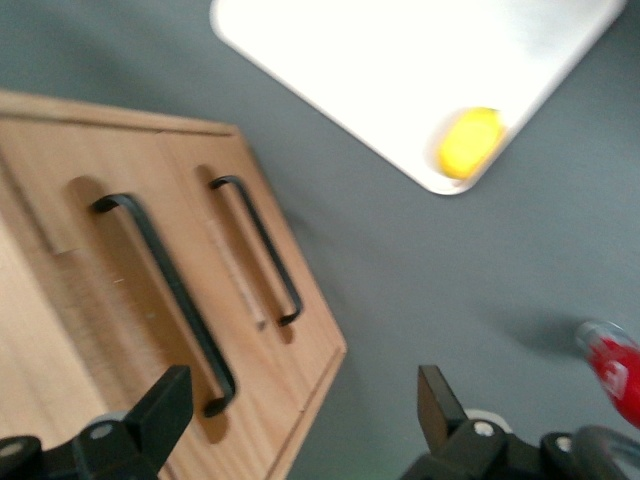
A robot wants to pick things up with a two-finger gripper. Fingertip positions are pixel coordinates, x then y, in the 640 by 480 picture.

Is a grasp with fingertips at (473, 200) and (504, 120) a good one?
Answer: No

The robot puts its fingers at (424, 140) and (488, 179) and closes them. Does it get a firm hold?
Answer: Yes

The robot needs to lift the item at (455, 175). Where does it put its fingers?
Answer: [[439, 127], [496, 159]]

